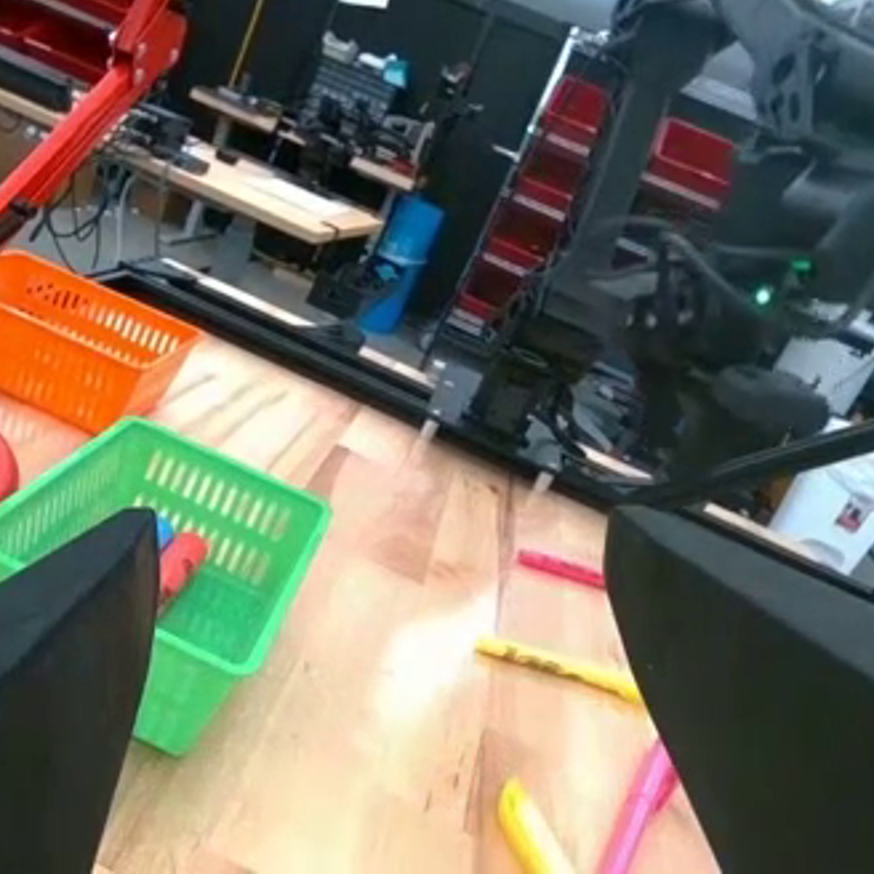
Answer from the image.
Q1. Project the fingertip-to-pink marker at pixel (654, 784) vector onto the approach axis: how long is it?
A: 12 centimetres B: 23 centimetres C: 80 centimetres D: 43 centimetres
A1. B

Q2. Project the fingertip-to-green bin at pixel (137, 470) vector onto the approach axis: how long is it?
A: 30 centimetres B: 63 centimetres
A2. A

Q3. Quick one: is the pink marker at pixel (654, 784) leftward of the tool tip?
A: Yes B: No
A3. B

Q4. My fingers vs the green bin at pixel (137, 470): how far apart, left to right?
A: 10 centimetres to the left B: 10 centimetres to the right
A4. A

